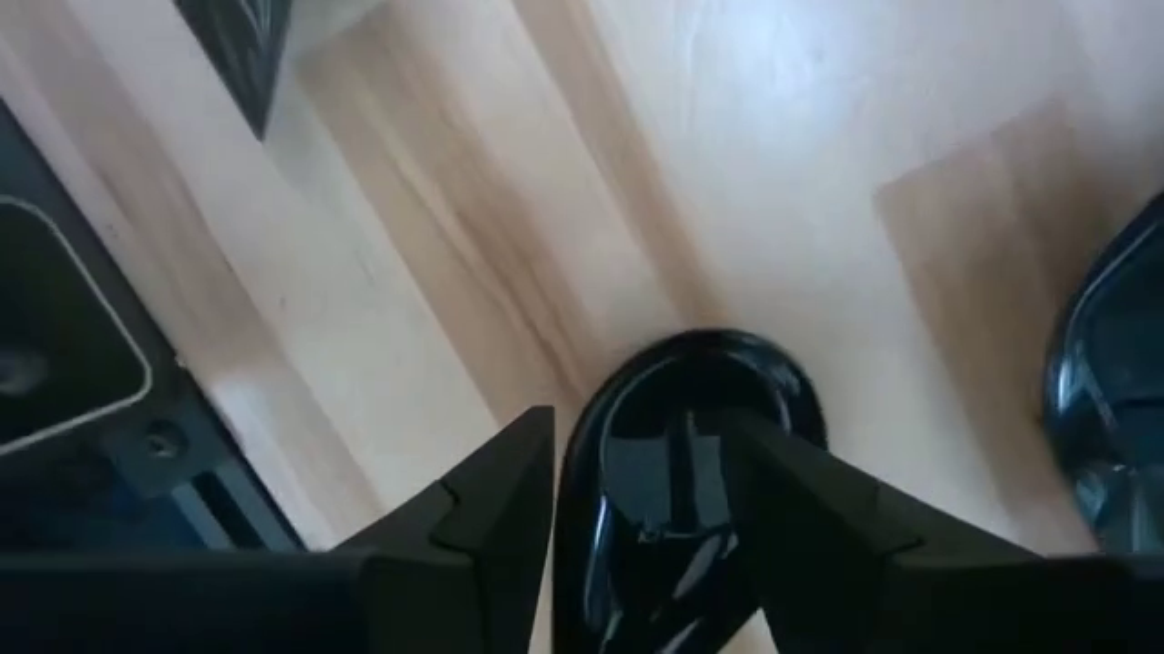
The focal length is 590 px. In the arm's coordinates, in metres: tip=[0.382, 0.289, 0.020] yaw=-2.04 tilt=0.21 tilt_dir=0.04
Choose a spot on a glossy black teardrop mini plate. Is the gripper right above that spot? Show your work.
Glossy black teardrop mini plate: pixel (682, 453)
Going straight down, the gripper lands at: (641, 417)
Gap right in the image ≈ 0.009 m
Gap up in the image ≈ -0.008 m
Image right, in the arm's axes = (cos(yaw), sin(yaw)) = (cos(-2.04), sin(-2.04)) = (-0.452, -0.892)
Image up, in the arm's axes = (-sin(yaw), cos(yaw)) = (0.892, -0.452)
Move = gap right × image right + gap up × image up = 0.009 × (-0.452, -0.892) + (-0.008) × (0.892, -0.452) = (-0.011, -0.004) m
Target = tip + move = (0.382, 0.289) + (-0.011, -0.004) = (0.371, 0.285) m
Length of the move = √((-0.011)² + (-0.004)²) = 0.012 m
Lined up (within 0.02 m)? 0.012 < 0.02, so yes
